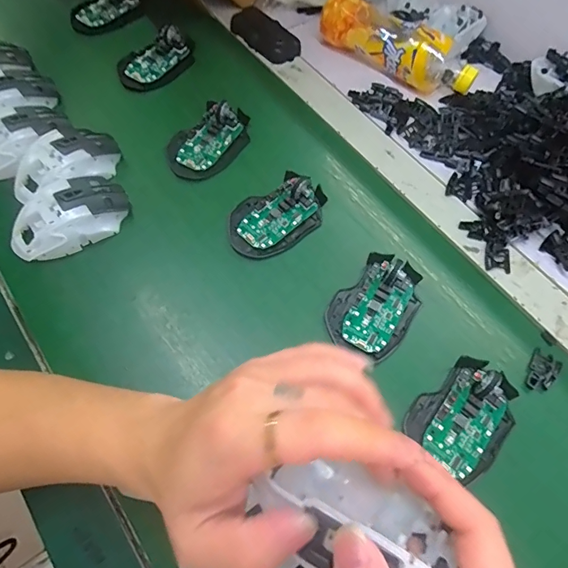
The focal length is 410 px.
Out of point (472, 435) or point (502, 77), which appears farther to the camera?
point (502, 77)

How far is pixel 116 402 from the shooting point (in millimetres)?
259

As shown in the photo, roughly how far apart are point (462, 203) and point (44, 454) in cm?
46.1

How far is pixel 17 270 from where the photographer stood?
1.428ft

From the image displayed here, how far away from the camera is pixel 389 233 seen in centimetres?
45.5

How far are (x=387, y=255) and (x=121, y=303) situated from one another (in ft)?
0.88

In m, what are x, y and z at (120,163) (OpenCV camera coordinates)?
(-0.186, -0.137, 0.470)

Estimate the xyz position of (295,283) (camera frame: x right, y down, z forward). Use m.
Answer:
(0.012, 0.000, 0.415)

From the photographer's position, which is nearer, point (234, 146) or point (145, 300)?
point (145, 300)

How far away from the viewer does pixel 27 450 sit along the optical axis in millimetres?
246

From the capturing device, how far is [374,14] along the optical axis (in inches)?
21.23

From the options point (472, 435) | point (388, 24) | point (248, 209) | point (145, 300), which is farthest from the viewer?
point (388, 24)

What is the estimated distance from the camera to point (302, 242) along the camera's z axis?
43.9 cm

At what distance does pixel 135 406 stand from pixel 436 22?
0.65 m

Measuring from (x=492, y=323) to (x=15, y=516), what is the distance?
1.973 feet

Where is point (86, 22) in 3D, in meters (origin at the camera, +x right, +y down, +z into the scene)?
(-0.273, -0.361, 0.570)

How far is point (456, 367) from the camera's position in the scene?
1.251 ft

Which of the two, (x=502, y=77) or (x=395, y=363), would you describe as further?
(x=502, y=77)

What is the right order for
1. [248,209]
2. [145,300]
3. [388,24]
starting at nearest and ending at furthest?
[145,300] < [248,209] < [388,24]

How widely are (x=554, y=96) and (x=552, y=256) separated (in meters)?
0.19

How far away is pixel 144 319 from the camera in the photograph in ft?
1.27

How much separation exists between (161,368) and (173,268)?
101 mm

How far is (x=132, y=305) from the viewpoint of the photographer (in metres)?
0.39
